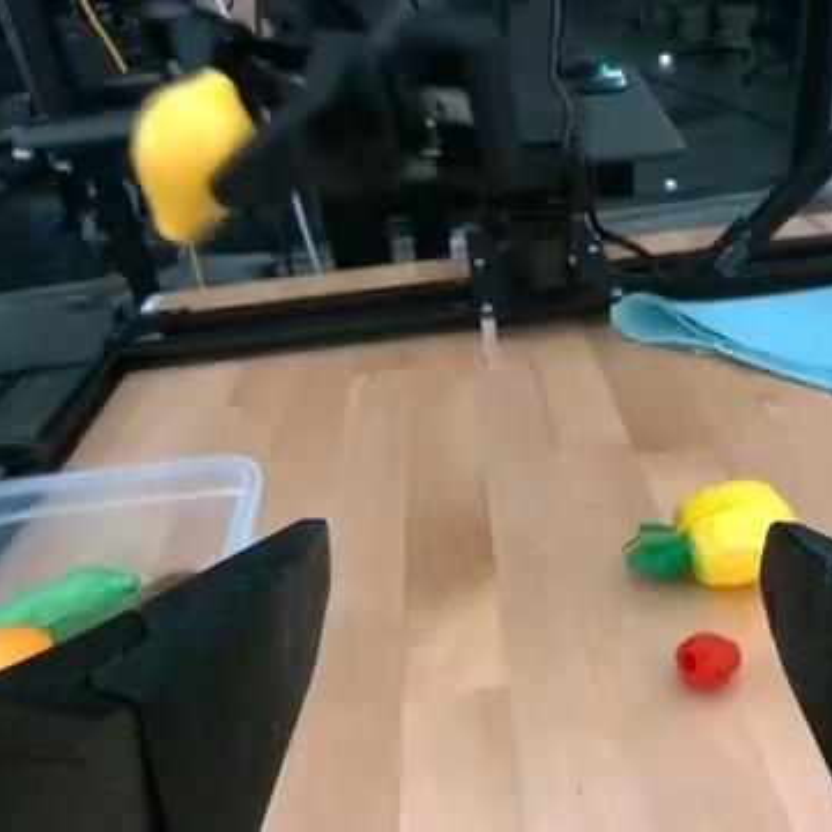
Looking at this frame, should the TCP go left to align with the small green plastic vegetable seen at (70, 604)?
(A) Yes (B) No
A
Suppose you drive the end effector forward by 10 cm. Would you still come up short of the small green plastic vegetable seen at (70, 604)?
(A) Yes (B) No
A
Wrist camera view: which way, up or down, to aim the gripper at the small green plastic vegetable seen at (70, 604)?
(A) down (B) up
A
